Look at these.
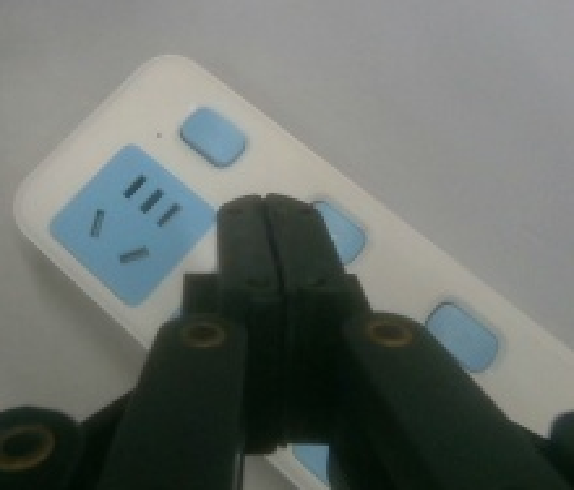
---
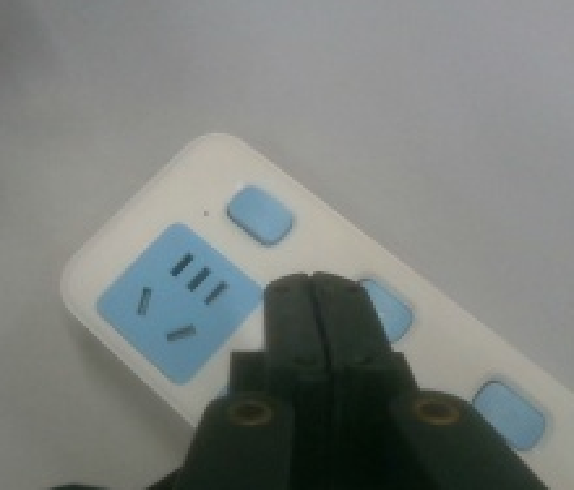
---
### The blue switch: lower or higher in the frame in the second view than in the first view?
lower

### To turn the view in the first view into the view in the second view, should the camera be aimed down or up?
up

